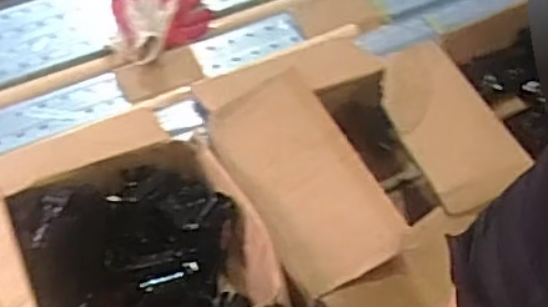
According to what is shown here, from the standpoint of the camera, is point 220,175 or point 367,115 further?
point 367,115

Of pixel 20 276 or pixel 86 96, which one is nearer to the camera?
pixel 20 276

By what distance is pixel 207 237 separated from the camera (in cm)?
93.0

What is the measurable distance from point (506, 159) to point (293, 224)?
0.280 metres

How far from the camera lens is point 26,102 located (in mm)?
1150

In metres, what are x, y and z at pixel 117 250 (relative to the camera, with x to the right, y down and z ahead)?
(-0.189, 0.117, 0.914)

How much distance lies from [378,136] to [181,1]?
0.425 m

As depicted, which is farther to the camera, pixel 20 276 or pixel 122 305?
pixel 122 305

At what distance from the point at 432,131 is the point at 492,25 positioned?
0.249 m

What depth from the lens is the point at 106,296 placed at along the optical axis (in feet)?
2.974

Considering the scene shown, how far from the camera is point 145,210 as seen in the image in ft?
3.048

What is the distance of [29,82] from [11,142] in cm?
11.4

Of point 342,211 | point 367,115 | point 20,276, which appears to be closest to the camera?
point 20,276

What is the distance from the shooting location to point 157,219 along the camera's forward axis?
36.64 inches

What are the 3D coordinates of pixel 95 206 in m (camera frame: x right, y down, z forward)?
(-0.218, 0.065, 0.920)

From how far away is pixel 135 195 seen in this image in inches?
37.01

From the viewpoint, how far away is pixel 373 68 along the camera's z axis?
1.061m

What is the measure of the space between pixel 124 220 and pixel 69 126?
0.941ft

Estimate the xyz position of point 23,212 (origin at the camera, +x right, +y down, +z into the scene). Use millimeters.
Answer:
(-305, 72, 916)

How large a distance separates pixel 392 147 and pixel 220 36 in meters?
0.354

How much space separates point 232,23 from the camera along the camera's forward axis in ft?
4.174

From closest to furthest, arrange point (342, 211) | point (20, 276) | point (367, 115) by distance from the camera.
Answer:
point (20, 276), point (342, 211), point (367, 115)

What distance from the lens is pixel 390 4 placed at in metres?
1.316
